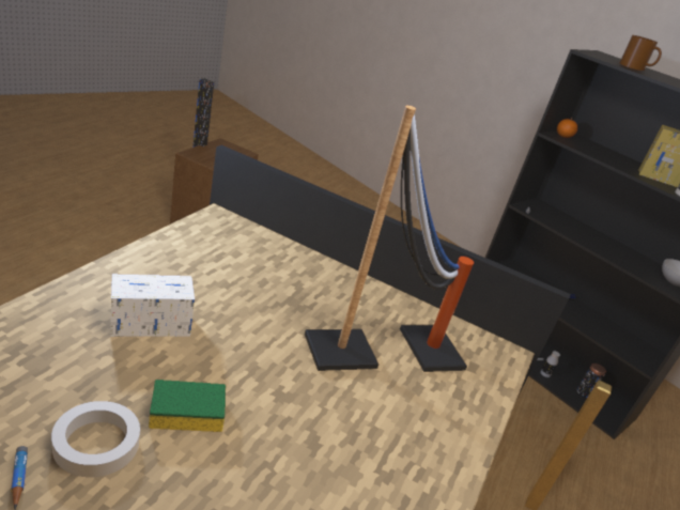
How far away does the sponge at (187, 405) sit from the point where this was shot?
Roughly 837 millimeters.
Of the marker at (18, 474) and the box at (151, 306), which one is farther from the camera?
The box, it's more distant.
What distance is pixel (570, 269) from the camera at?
The depth is 2545 millimeters.
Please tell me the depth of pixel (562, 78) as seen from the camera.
It's 2209 millimeters away.
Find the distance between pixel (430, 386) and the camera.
Close to 1040 millimeters.
